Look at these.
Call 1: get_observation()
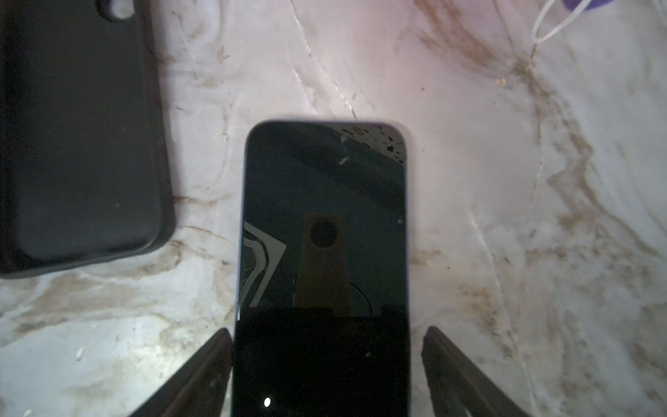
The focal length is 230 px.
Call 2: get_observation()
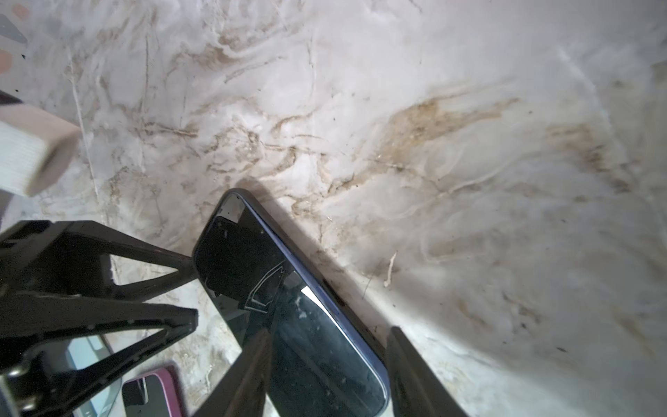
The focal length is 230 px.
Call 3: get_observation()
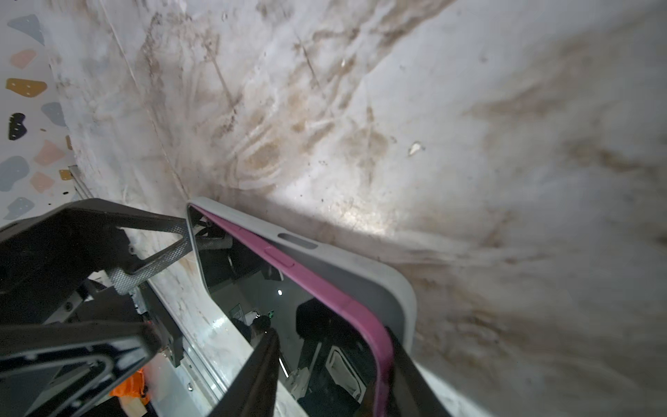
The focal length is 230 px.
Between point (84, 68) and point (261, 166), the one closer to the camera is point (261, 166).
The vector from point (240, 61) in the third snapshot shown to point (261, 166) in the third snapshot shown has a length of 5 centimetres.
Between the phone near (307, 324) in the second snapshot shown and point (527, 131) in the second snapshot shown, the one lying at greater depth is the phone near (307, 324) in the second snapshot shown.
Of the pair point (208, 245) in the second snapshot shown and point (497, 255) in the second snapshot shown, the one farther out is point (208, 245) in the second snapshot shown.
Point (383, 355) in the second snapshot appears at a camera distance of 12 centimetres.
